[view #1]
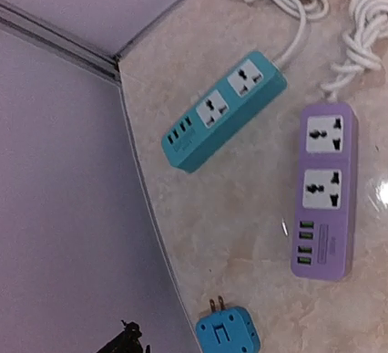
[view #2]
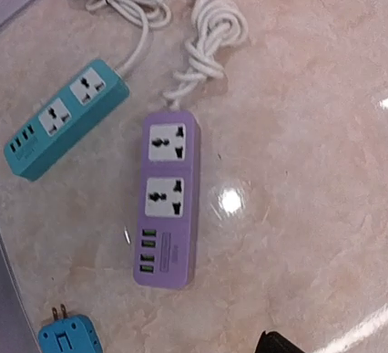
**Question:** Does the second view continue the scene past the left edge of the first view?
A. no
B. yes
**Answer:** A

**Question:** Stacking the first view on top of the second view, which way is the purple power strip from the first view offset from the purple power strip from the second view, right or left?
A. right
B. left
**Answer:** A

